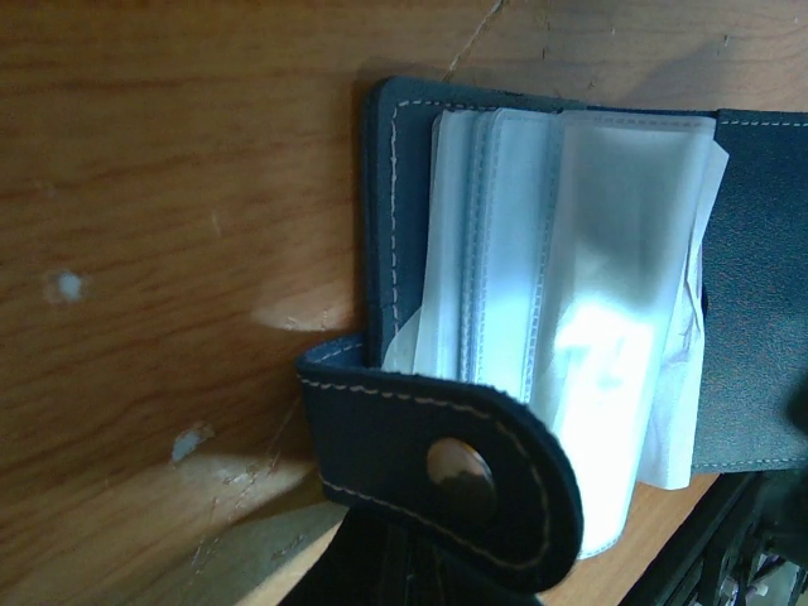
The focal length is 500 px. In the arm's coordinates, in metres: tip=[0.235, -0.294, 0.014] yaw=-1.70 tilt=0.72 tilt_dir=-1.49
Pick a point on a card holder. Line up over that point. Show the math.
Card holder: at (376, 422)
Going straight down, the gripper lands at: (386, 470)
Error right in the image ~ -0.016 m
Error up in the image ~ 0.026 m
Image right, in the arm's axes = (cos(yaw), sin(yaw)) = (cos(-1.70), sin(-1.70)) = (-0.129, -0.992)
Image up, in the arm's axes = (-sin(yaw), cos(yaw)) = (0.992, -0.129)
Move = error right * image right + error up * image up = -0.016 * (-0.129, -0.992) + 0.026 * (0.992, -0.129) = (0.028, 0.013) m
Goal = tip + move = (0.235, -0.294) + (0.028, 0.013) = (0.263, -0.281) m
Distance to move = sqrt(0.028**2 + 0.013**2) = 0.031 m
Lined up to begin with (within 0.02 m)? 0.031 >= 0.02, so no
